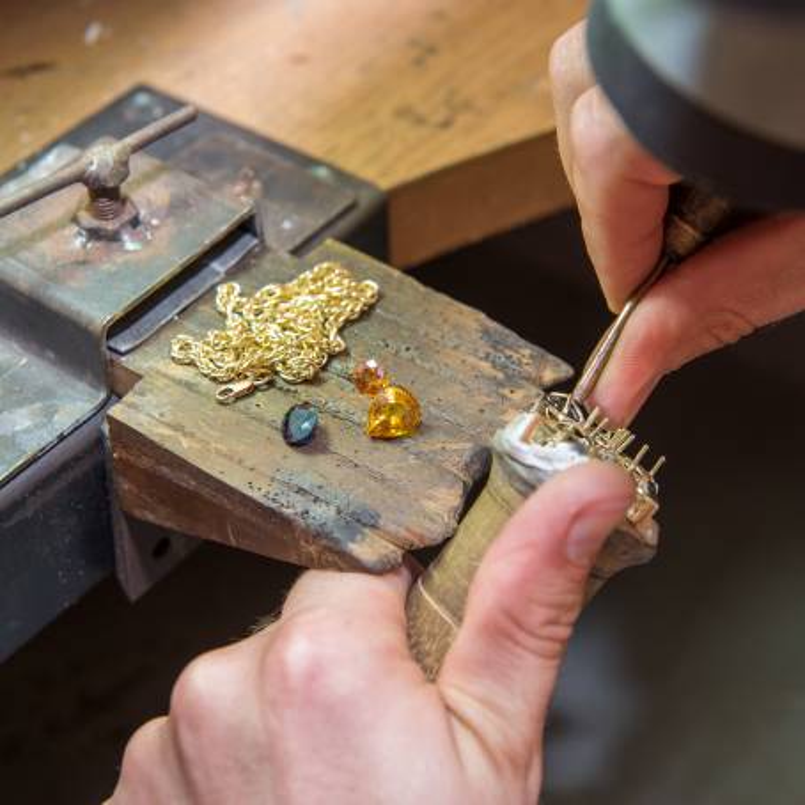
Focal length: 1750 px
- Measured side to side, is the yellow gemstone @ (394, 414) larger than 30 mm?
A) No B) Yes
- A)
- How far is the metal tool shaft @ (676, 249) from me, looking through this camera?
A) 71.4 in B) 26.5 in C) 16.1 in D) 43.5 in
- C)
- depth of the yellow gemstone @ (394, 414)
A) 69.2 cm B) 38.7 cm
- B)
